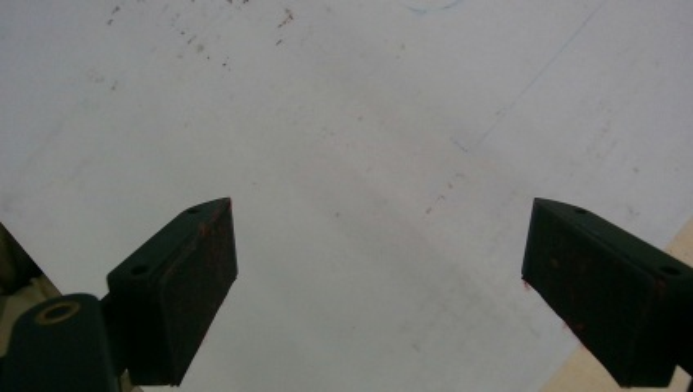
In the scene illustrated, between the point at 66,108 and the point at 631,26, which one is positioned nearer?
the point at 631,26

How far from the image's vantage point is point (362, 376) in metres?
0.216

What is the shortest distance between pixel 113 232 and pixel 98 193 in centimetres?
3.1

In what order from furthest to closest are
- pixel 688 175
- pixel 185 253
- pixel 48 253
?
pixel 48 253 > pixel 688 175 > pixel 185 253

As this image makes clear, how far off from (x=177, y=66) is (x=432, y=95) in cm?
18.2

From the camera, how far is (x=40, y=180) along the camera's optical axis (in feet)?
0.827

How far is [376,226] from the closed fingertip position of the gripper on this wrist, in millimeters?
116

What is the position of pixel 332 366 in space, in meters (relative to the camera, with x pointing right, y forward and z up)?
(-0.008, 0.218, -0.105)

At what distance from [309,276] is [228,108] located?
129 mm

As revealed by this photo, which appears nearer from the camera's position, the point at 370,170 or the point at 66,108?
the point at 370,170

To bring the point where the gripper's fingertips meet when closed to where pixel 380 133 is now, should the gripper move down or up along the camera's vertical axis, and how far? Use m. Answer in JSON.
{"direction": "up", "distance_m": 0.048}

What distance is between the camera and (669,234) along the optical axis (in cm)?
21.4

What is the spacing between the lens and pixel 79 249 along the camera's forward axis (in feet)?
0.795

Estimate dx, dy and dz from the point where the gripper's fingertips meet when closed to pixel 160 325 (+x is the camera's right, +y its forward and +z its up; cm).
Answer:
(-4.3, -4.8, -1.7)

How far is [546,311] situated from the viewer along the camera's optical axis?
0.213 metres

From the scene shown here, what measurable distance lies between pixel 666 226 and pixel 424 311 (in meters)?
0.156

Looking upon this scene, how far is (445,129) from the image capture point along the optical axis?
0.233 meters

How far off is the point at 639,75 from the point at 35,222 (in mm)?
421

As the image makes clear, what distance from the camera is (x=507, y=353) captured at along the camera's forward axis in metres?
0.211

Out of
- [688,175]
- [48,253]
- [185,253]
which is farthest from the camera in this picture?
[48,253]

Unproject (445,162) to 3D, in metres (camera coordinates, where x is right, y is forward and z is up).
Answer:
(0.064, 0.230, 0.021)

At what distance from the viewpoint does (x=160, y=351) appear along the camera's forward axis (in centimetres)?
6.6

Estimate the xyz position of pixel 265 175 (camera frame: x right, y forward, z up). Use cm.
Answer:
(-5.4, 23.8, 1.3)

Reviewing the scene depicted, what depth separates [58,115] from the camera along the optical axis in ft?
0.846

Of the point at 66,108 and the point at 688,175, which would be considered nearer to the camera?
the point at 688,175

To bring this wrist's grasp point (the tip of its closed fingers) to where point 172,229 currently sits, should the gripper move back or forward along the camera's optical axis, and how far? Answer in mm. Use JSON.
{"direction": "back", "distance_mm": 32}
